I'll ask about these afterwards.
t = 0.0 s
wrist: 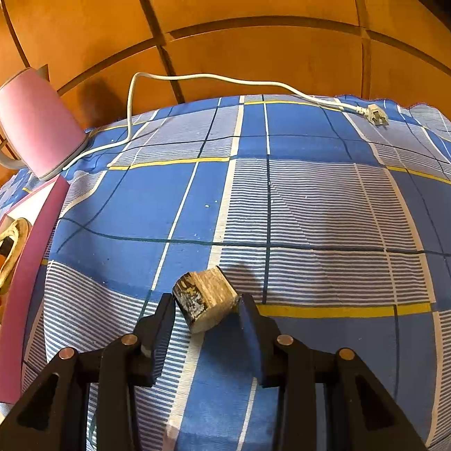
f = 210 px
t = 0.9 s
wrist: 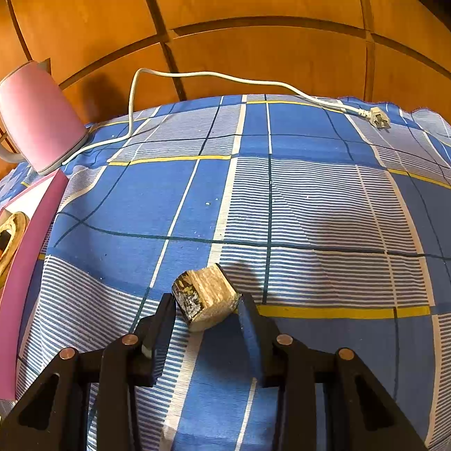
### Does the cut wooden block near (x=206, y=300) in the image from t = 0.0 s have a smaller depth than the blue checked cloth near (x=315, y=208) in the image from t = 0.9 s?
Yes.

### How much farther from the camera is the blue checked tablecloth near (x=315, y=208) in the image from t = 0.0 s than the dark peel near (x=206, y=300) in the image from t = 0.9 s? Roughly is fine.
5 cm.

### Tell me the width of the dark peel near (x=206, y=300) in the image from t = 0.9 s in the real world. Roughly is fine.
About 3 cm.

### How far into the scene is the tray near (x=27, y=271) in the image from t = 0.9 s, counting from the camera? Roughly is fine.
About 16 cm.

